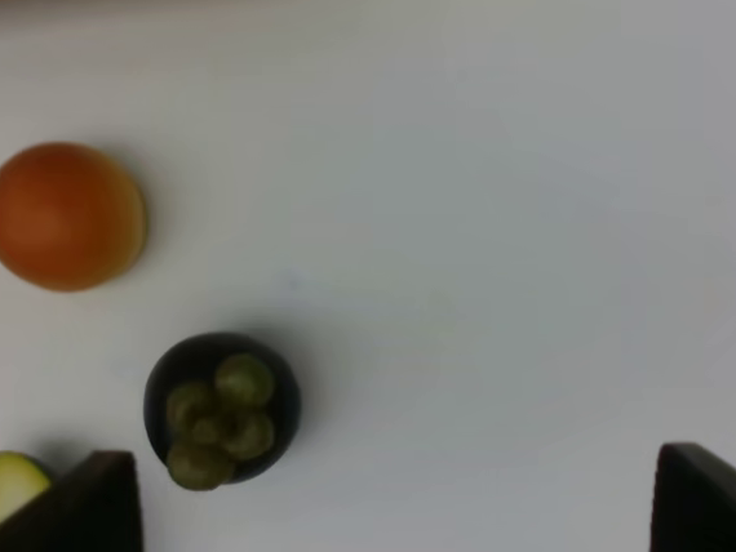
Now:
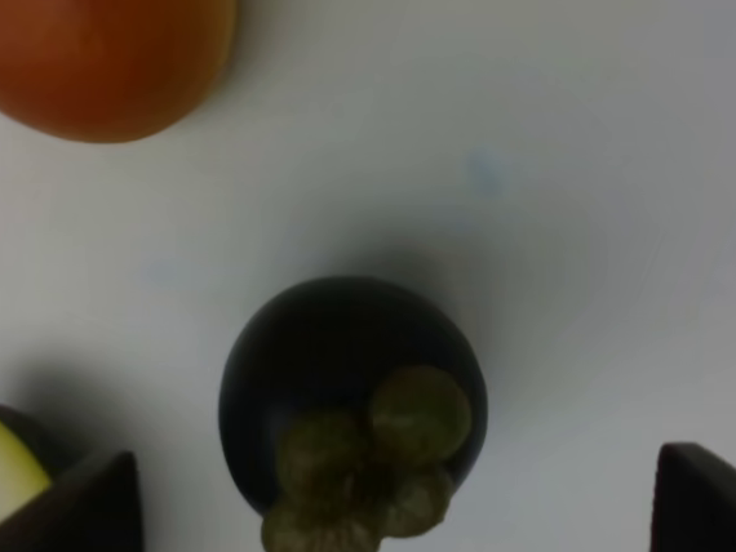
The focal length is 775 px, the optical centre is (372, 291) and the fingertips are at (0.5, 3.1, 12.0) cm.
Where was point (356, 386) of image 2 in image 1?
[209, 371]
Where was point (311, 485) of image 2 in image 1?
[187, 419]
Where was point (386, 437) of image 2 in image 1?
[224, 391]
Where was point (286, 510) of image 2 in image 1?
[177, 444]
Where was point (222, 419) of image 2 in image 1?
[145, 417]
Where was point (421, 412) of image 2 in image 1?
[240, 374]
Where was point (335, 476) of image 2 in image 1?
[201, 415]
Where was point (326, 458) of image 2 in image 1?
[193, 401]
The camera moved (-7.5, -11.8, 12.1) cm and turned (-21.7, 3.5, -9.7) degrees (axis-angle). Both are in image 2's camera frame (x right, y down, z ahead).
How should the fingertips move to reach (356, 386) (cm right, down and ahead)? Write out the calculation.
Same point in image 1: (209, 371)
Lens distortion: small
Corrected for the turn = (209, 371) rotated by (21.7, -3.5, 9.7) degrees = (165, 37)
Parallax in y = 37 - 386 = -349 px
Pixels from centre = 37 - 291 = -254 px
Depth = (focal length · move down - pixels from centre · move ahead) / parallax = (775 · (-11.8) - (-254) · 12.1) / (-349) = (-9145 - (-3073.4)) / (-349) = -6071.6 / (-349) = 17.4 cm
Right of the camera = (x - centre x) · depth / focal length = (356 - 372) · 17.4 / 775 = -0.4 cm
Down from the camera = (y - centre y) · depth / focal length = (386 - 291) · 17.4 / 775 = 2.1 cm
From the fingertips = (right, down, depth) - fingertips = (-0.4, 2.1, 17.4) - (0.5, 3.1, 12.0) = (-0.9, -1.0, 5.4) cm
Between the fingers? no
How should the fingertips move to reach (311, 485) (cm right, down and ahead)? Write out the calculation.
Same point in image 1: (187, 419)
Lens distortion: small
Corrected for the turn = (187, 419) rotated by (21.7, -3.5, 9.7) degrees = (138, 84)
Parallax in y = 84 - 485 = -401 px
Pixels from centre = 84 - 291 = -207 px
Depth = (focal length · move down - pixels from centre · move ahead) / parallax = (775 · (-11.8) - (-207) · 12.1) / (-401) = (-9145 - (-2504.7)) / (-401) = -6640.3 / (-401) = 16.6 cm
Right of the camera = (x - centre x) · depth / focal length = (311 - 372) · 16.6 / 775 = -1.3 cm
Down from the camera = (y - centre y) · depth / focal length = (485 - 291) · 16.6 / 775 = 4.2 cm
From the fingertips = (right, down, depth) - fingertips = (-1.3, 4.2, 16.6) - (0.5, 3.1, 12.0) = (-1.8, 1.1, 4.6) cm
Between the fingers? no
